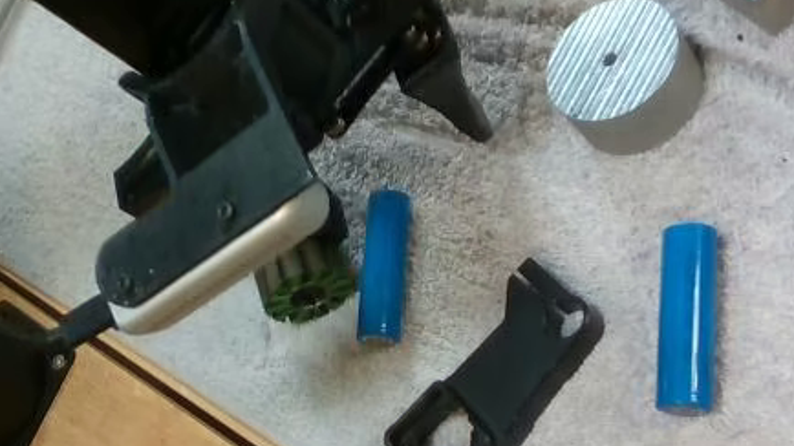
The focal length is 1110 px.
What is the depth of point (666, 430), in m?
0.386
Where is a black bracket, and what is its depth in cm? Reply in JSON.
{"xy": [547, 333], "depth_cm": 41.4}
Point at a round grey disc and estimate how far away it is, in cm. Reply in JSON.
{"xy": [624, 77], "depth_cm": 40.3}
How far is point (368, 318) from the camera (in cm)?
46.0
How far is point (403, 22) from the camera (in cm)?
39.0
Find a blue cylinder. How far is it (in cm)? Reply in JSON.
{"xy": [685, 377], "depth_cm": 37.4}
